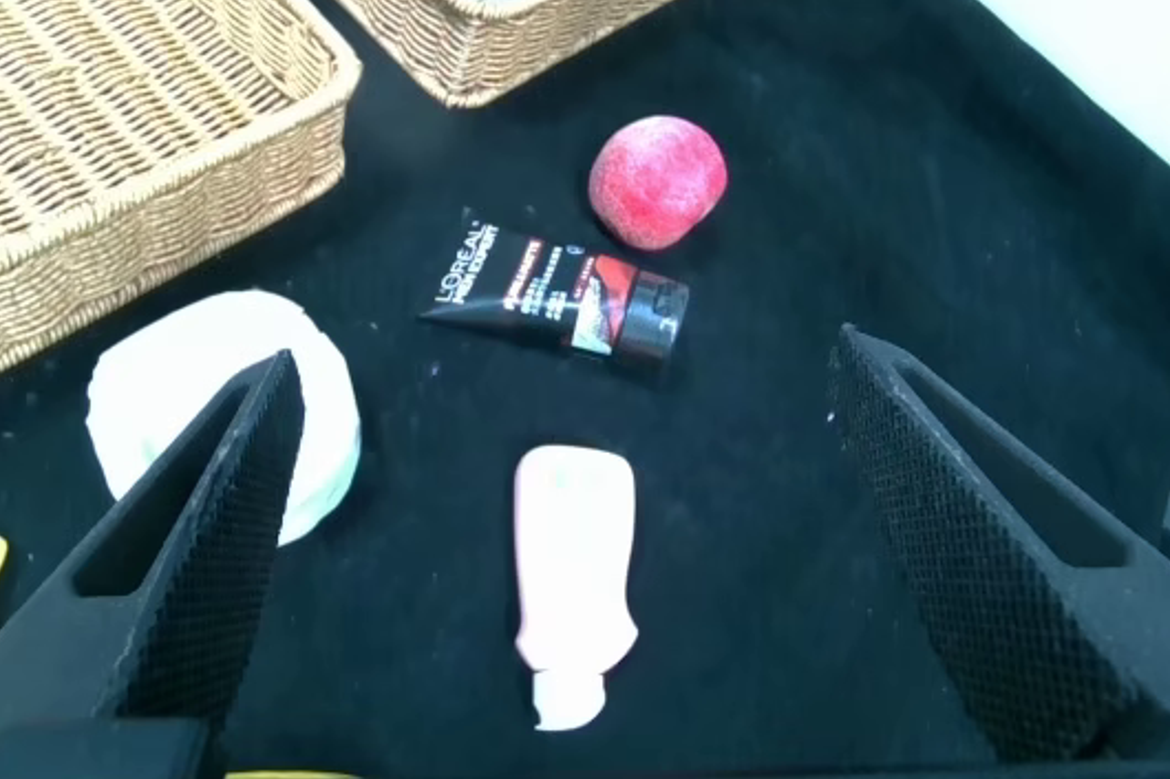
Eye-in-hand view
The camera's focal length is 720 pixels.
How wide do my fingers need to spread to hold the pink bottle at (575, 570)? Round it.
About 5 centimeters.
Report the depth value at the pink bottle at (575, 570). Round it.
About 30 centimeters.
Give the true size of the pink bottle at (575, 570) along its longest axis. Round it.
About 11 centimeters.
